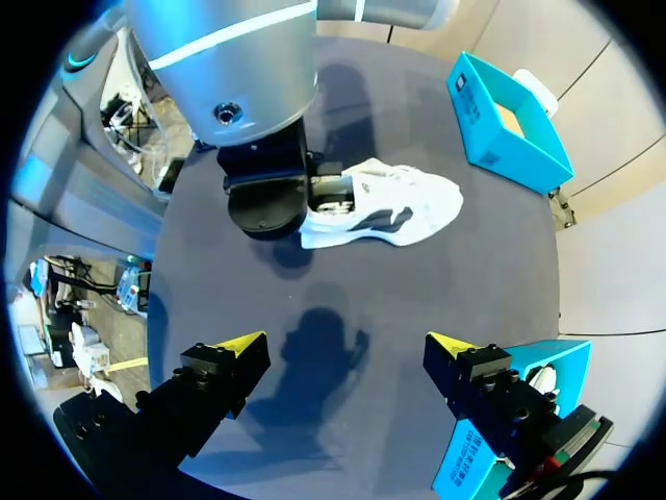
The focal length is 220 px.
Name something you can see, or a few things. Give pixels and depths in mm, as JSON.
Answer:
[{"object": "white shoe", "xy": [395, 208], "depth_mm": 289}]

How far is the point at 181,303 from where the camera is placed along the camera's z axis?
0.310m

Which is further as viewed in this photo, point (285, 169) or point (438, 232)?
point (438, 232)

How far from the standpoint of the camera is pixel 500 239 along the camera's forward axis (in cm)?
38.6

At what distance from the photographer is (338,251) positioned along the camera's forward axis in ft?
1.158

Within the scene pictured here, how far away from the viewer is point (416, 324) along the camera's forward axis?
33.9cm

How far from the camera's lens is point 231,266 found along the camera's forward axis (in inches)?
13.12

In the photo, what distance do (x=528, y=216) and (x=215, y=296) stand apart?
0.708 meters

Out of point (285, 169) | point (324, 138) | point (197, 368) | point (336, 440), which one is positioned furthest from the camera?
point (324, 138)

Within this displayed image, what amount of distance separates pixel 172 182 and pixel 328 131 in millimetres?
905

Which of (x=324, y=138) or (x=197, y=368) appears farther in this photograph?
(x=324, y=138)

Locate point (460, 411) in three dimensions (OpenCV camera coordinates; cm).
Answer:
(4.7, 6.4, 6.5)

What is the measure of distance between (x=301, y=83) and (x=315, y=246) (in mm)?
268

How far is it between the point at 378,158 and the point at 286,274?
275 millimetres

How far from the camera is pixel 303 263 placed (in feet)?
1.131

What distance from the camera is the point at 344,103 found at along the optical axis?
16.63 inches

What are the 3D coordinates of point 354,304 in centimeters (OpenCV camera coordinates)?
(1.1, 7.6, 33.8)

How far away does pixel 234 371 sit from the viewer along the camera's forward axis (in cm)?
7.3
